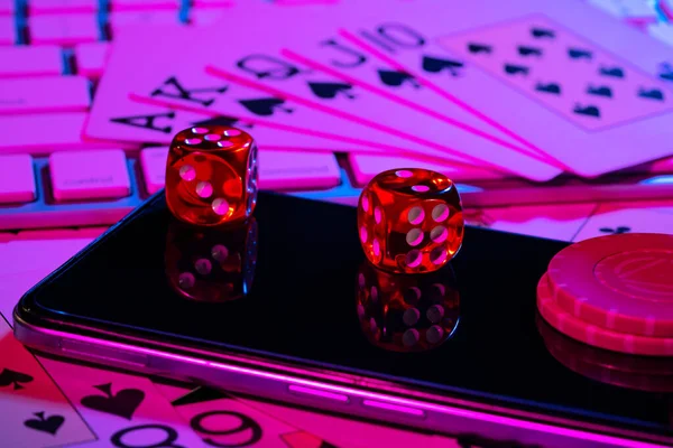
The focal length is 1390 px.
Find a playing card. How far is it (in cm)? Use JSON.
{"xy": [210, 95], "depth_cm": 35.2}
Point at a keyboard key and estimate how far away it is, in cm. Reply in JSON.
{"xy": [392, 162], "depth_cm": 31.9}
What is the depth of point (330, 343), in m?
0.242
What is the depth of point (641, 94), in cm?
35.0
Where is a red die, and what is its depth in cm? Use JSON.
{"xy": [411, 221], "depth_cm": 25.7}
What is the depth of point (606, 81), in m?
0.354
